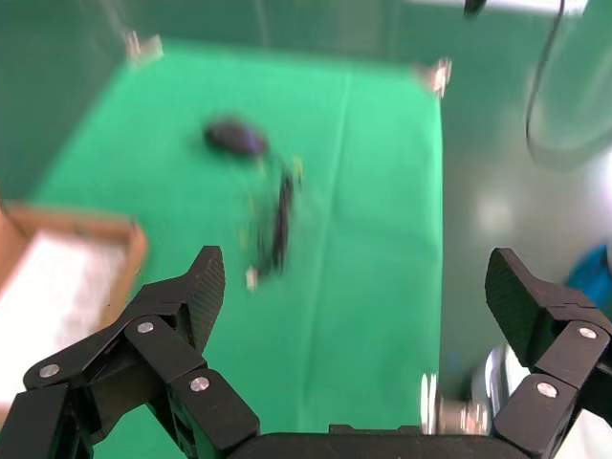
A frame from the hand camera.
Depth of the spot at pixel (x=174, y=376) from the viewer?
0.090 m

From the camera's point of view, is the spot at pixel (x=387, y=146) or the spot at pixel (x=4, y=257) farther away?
The spot at pixel (x=387, y=146)

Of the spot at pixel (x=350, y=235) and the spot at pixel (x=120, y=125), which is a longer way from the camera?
The spot at pixel (x=120, y=125)

